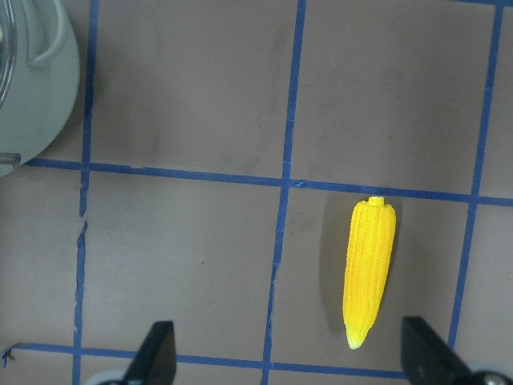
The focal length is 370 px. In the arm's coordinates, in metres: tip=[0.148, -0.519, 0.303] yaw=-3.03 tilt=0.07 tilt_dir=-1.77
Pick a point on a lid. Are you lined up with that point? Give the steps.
Lid: at (8, 34)
Where the gripper would land: (264, 231)
Error right in the picture: about -0.213 m
Error up in the picture: about 0.190 m
Picture right, in the arm's axes = (cos(yaw), sin(yaw)) = (cos(-3.03), sin(-3.03)) = (-0.994, -0.111)
Picture up, in the arm's axes = (-sin(yaw), cos(yaw)) = (0.111, -0.994)
Move = error right * picture right + error up * picture up = -0.213 * (-0.994, -0.111) + 0.190 * (0.111, -0.994) = (0.233, -0.165) m
New position = tip + move = (0.148, -0.519) + (0.233, -0.165) = (0.381, -0.684) m
Distance to move = sqrt(0.233^2 + (-0.165)^2) = 0.286 m
Lined up (within 0.02 m)? 0.286 >= 0.02, so no
